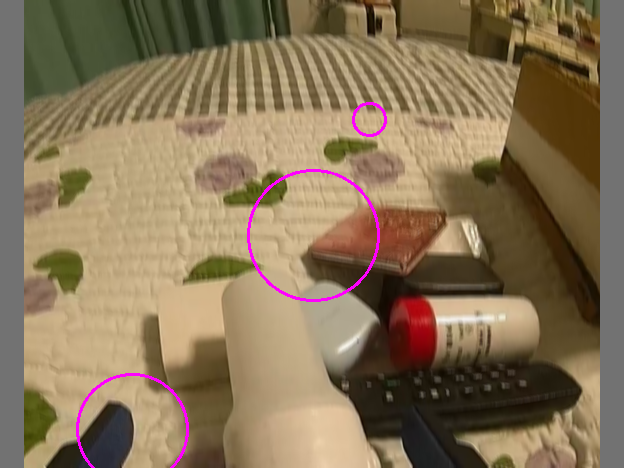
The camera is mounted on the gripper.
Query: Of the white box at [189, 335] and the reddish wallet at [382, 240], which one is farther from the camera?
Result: the reddish wallet
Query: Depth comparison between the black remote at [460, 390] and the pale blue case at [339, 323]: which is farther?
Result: the pale blue case
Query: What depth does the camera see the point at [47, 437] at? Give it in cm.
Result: 10.4 cm
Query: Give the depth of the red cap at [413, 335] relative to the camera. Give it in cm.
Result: 14.6 cm
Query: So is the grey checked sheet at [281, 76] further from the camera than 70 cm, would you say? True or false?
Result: false
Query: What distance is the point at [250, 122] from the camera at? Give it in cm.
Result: 32.0 cm
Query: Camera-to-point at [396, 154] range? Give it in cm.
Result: 30.4 cm
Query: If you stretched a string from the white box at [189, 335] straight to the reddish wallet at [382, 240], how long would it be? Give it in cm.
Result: 11.8 cm
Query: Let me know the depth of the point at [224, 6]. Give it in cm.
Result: 176.2 cm
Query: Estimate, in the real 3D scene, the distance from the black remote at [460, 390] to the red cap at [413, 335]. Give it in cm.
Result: 3.2 cm
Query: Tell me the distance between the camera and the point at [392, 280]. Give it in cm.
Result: 19.0 cm
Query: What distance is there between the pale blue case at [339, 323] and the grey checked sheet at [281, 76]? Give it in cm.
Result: 31.4 cm
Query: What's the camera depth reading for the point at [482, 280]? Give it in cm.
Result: 18.4 cm
